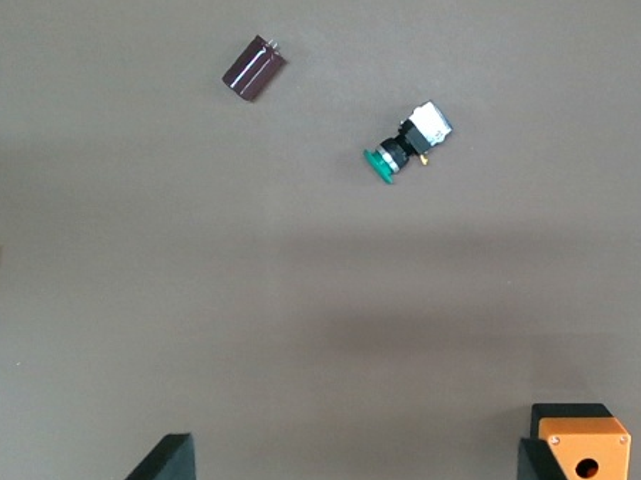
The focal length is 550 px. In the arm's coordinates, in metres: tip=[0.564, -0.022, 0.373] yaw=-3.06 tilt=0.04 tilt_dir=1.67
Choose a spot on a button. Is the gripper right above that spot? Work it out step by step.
Button: pixel (407, 142)
Spot straight below the gripper: (381, 251)
Offset right in the picture ≈ 0.024 m
Offset up in the picture ≈ 0.101 m
Picture right, in the arm's axes = (cos(yaw), sin(yaw)) = (cos(-3.06), sin(-3.06)) = (-0.997, -0.082)
Picture up, in the arm's axes = (-sin(yaw), cos(yaw)) = (0.082, -0.997)
Move = offset right × picture right + offset up × picture up = 0.024 × (-0.997, -0.082) + 0.101 × (0.082, -0.997) = (-0.016, -0.103) m
New position = tip + move = (0.564, -0.022) + (-0.016, -0.103) = (0.548, -0.125) m
Length of the move = √((-0.016)² + (-0.103)²) = 0.104 m
Lined up (within 0.02 m)? 0.104 ≥ 0.02, so no
